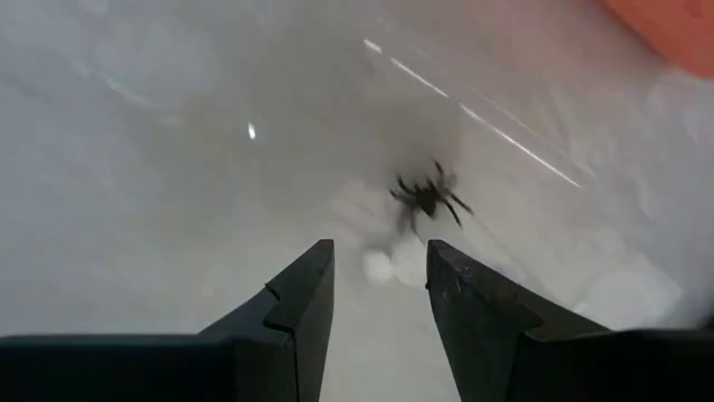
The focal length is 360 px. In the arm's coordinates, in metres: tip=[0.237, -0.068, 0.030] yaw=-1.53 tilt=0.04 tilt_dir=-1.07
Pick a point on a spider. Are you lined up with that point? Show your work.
Spider: at (420, 197)
Where the gripper would land: (378, 215)
Gap right in the image ≈ 0.016 m
Gap up in the image ≈ 0.007 m
Image right, in the arm's axes = (cos(yaw), sin(yaw)) = (cos(-1.53), sin(-1.53)) = (0.041, -0.999)
Image up, in the arm's axes = (-sin(yaw), cos(yaw)) = (0.999, 0.041)
Move = gap right · image right + gap up · image up = 0.016 · (0.041, -0.999) + 0.007 · (0.999, 0.041) = (0.008, -0.016) m
New position = tip + move = (0.237, -0.068) + (0.008, -0.016) = (0.245, -0.084) m
Distance to move = √(0.008² + (-0.016)²) = 0.018 m
Lined up (within 0.02 m)? 0.018 < 0.02, so yes
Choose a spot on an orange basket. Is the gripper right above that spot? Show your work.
Orange basket: at (673, 22)
Where the gripper would land: (378, 215)
Gap right in the image ≈ 0.090 m
Gap up in the image ≈ 0.069 m
Image right, in the arm's axes = (cos(yaw), sin(yaw)) = (cos(-1.53), sin(-1.53)) = (0.041, -0.999)
Image up, in the arm's axes = (-sin(yaw), cos(yaw)) = (0.999, 0.041)
Move = gap right · image right + gap up · image up = 0.090 · (0.041, -0.999) + 0.069 · (0.999, 0.041) = (0.073, -0.087) m
New position = tip + move = (0.237, -0.068) + (0.073, -0.087) = (0.310, -0.155) m
Distance to move = √(0.073² + (-0.087)²) = 0.114 m
Lined up (within 0.02 m)? 0.114 ≥ 0.02, so no
